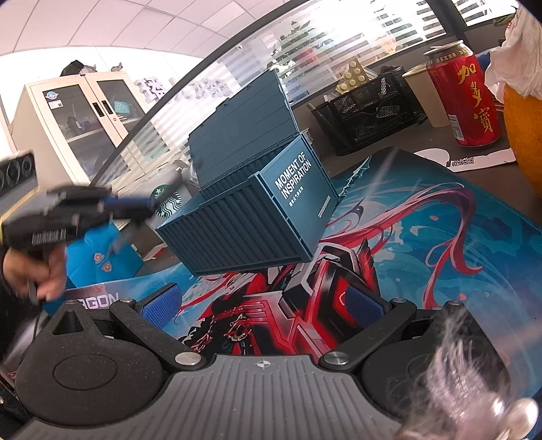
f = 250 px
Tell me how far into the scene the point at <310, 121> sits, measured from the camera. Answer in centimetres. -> 52.0
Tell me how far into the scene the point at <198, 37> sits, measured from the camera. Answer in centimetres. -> 285.2
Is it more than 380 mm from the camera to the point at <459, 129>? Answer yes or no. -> No.
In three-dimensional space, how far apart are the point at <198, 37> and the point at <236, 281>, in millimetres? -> 3899
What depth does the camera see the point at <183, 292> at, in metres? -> 0.353
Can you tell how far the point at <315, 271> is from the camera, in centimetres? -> 21.6
